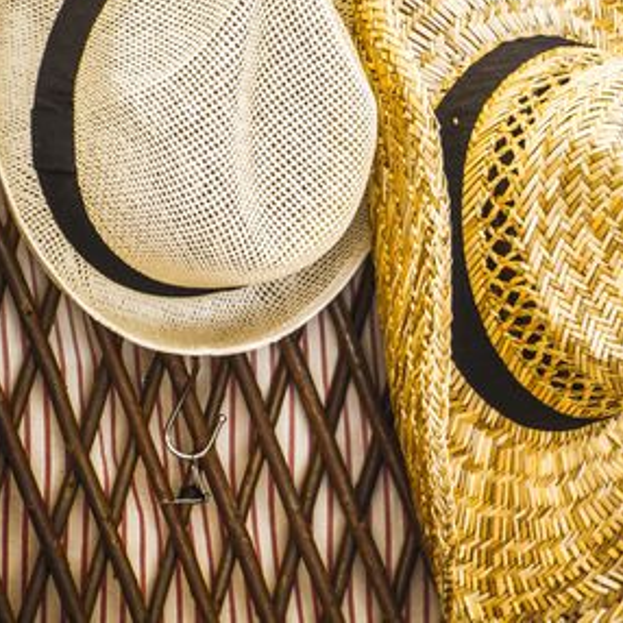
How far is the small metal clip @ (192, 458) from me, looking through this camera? Depth: 93.9 cm.
